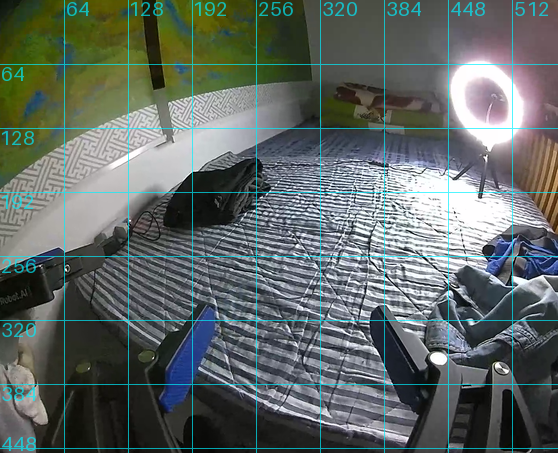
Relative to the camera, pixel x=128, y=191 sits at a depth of 742 millimeters.
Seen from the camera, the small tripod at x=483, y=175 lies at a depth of 586 millimeters.
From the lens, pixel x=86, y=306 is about 442 millimeters away.
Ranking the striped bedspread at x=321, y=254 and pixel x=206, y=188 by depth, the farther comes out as pixel x=206, y=188.
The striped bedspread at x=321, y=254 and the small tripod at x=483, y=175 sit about 644 millimeters from each other.
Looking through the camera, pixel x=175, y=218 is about 667 millimeters away.
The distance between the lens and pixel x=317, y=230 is 560 millimeters.
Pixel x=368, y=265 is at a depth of 445 millimeters.
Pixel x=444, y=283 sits 367 millimeters from the camera.
